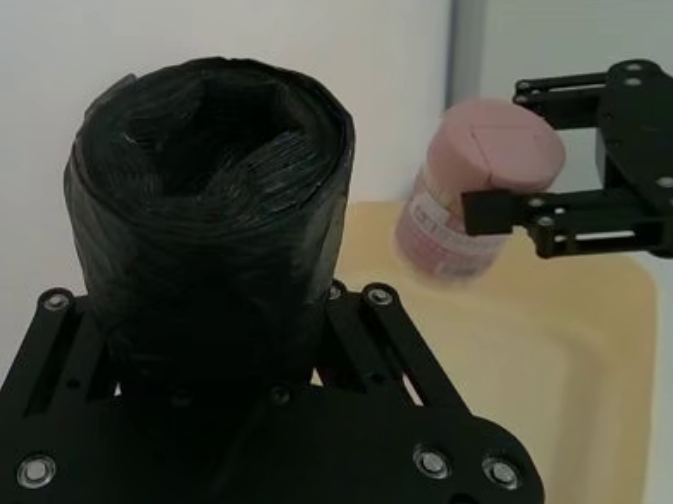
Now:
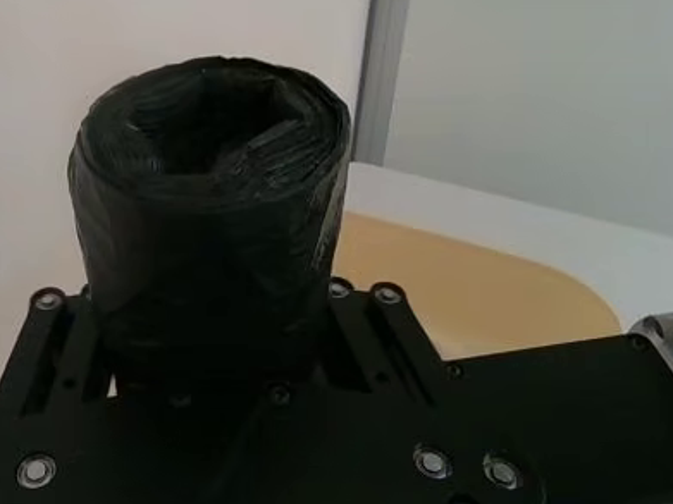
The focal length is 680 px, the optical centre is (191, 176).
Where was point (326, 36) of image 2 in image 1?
[406, 73]
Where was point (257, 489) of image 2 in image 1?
on the gripper
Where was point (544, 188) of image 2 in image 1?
hidden
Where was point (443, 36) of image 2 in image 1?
[520, 66]
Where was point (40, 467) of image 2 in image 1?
on the gripper
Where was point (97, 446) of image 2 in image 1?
on the gripper
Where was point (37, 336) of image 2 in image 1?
on the gripper
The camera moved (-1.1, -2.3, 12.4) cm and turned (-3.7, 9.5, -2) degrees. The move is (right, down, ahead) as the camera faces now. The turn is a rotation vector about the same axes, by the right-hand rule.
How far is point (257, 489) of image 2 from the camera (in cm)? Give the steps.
Same point in image 1: it moves with the camera, so can't triangulate
Depth ≈ 11.2 cm
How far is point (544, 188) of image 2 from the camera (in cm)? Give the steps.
Same point in image 1: hidden, so can't triangulate
Depth ≈ 77.3 cm
